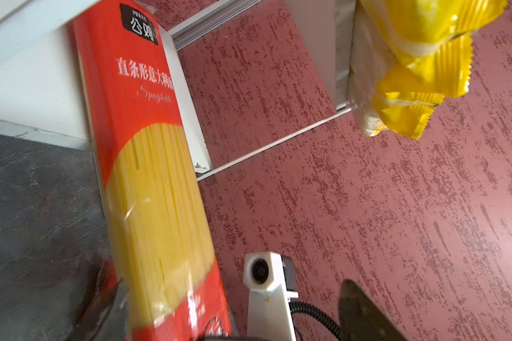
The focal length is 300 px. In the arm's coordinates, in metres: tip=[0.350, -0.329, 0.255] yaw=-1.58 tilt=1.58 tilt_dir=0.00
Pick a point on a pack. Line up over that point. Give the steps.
Pack: at (156, 195)
Spot straight below the gripper: below the image
Gap right in the image ≈ 0.012 m
Gap up in the image ≈ 0.102 m
Image right, in the arm's axes = (cos(yaw), sin(yaw)) = (cos(-1.58), sin(-1.58)) = (-0.009, -1.000)
Image up, in the arm's axes = (-sin(yaw), cos(yaw)) = (1.000, -0.009)
Move = gap right × image right + gap up × image up = 0.012 × (-0.009, -1.000) + 0.102 × (1.000, -0.009) = (0.102, -0.013) m
Target = tip + move = (0.350, -0.329) + (0.102, -0.013) = (0.452, -0.342) m
Distance to move = √(0.102² + (-0.013)²) = 0.103 m
Lined up to begin with (within 0.02 m)? 0.103 ≥ 0.02, so no
